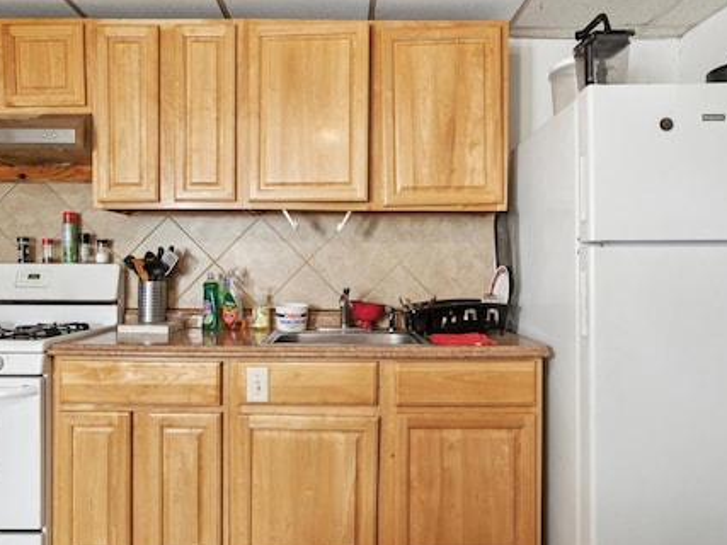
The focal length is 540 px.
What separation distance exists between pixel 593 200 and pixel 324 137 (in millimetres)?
1032

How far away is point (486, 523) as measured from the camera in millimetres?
1866

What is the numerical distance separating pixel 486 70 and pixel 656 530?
1.69m

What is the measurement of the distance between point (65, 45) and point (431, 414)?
2.02m

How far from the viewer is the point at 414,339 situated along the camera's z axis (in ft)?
7.39

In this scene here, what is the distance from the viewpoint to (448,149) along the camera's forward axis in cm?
215

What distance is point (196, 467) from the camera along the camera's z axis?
72.2 inches

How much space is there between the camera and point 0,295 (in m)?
2.28

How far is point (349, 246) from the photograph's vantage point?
8.18 ft

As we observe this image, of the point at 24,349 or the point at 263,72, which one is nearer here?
the point at 24,349

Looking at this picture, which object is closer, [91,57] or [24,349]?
[24,349]

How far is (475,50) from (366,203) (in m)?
0.74

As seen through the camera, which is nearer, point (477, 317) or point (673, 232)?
point (673, 232)

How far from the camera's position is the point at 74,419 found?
5.97 feet

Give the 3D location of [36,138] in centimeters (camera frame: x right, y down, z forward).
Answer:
(-123, -50, 197)

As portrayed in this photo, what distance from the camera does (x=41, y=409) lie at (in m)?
1.76

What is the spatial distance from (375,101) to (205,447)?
146 cm

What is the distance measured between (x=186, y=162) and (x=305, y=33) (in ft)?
2.29

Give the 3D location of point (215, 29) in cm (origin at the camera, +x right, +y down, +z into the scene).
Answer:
(-59, -96, 211)

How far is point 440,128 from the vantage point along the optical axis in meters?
2.15

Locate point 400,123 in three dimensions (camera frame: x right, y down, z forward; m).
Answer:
(0.15, -0.59, 2.15)
